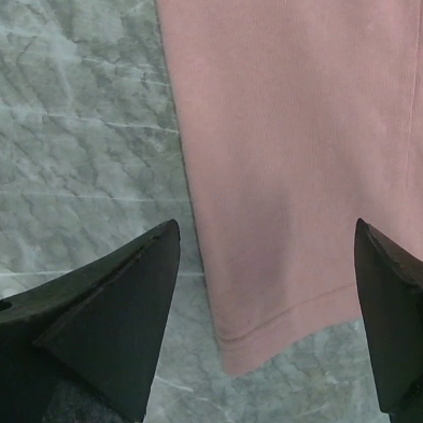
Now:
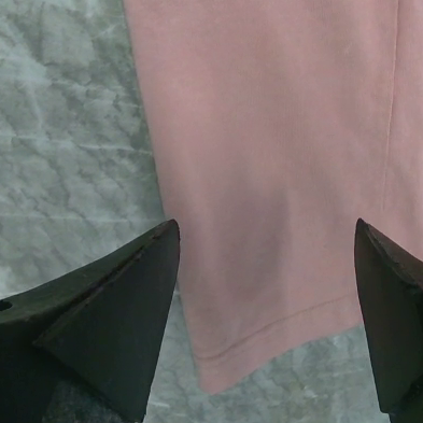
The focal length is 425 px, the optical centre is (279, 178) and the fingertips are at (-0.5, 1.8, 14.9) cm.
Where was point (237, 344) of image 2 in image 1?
[259, 327]
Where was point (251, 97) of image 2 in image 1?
[276, 75]
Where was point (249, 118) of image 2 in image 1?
[273, 97]
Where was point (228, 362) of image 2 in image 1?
[250, 345]
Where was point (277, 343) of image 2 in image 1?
[298, 327]
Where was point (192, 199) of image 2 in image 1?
[217, 179]
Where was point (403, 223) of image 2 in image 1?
out of view
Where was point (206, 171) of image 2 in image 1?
[231, 151]
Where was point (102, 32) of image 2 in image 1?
[131, 10]
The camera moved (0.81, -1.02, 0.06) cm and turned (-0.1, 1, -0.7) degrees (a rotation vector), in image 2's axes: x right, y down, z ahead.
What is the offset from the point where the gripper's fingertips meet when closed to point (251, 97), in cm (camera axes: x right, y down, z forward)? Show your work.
In image 1: (276, 75)
Lens distortion: small
Without the rotation = (276, 75) rotated by (0.1, -1, 0.7) degrees = (270, 74)
Shift in y = 74 - 97 = -23 px
Pixels from centre = 74 - 178 = -104 px
Depth = (focal length · move down - pixels from centre · move ahead) / shift = (425 · (-1.02) - (-104) · 0.06) / (-23) = (-433.5 - (-6.24)) / (-23) = -427.26 / (-23) = 18.6 cm
Right of the camera = (x - centre x) · depth / focal length = (251 - 279) · 18.6 / 425 = -1.2 cm
Down from the camera = (y - centre y) · depth / focal length = (97 - 178) · 18.6 / 425 = -3.5 cm
Offset = (right, down, depth) - fingertips = (-1.2, -3.5, 18.6) - (-0.5, 1.8, 14.9) = (-0.7, -5.3, 3.7) cm
Would the fingertips close on that exact spot? no
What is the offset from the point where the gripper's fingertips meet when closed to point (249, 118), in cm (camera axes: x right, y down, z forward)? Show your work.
In image 1: (273, 97)
Lens distortion: small
Without the rotation = (273, 97) rotated by (0.1, -1, 0.7) degrees = (267, 96)
Shift in y = 96 - 118 = -22 px
Pixels from centre = 96 - 178 = -82 px
Depth = (focal length · move down - pixels from centre · move ahead) / shift = (425 · (-1.02) - (-82) · 0.06) / (-22) = (-433.5 - (-4.92)) / (-22) = -428.58 / (-22) = 19.5 cm
Right of the camera = (x - centre x) · depth / focal length = (249 - 279) · 19.5 / 425 = -1.4 cm
Down from the camera = (y - centre y) · depth / focal length = (118 - 178) · 19.5 / 425 = -2.8 cm
Offset = (right, down, depth) - fingertips = (-1.4, -2.8, 19.5) - (-0.5, 1.8, 14.9) = (-0.9, -4.6, 4.6) cm
Would the fingertips close on that exact spot? no
